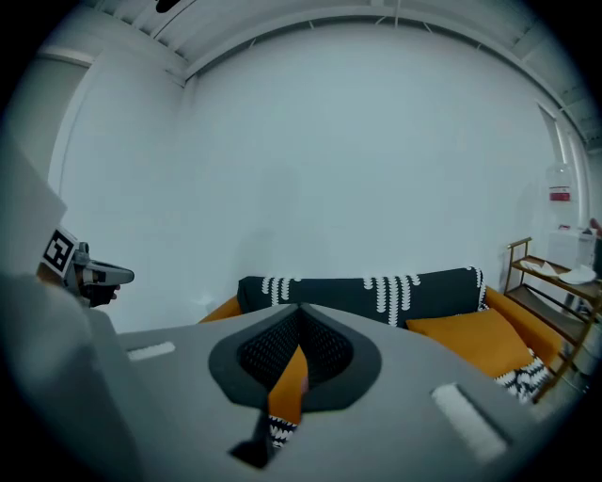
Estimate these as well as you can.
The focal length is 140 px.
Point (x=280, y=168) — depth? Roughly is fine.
76 cm
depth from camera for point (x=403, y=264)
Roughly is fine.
66 cm
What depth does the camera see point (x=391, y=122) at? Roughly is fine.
57 cm
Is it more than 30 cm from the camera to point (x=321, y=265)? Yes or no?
yes
